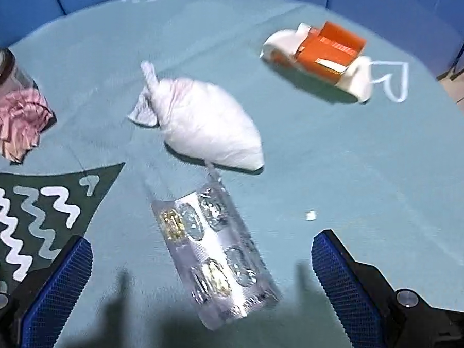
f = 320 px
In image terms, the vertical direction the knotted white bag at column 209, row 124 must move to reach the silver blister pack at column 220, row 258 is down.
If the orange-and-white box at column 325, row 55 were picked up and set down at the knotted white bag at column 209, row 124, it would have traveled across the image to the left.
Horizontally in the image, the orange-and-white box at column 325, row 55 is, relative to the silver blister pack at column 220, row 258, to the right.
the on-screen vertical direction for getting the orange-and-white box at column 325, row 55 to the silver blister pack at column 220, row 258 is down
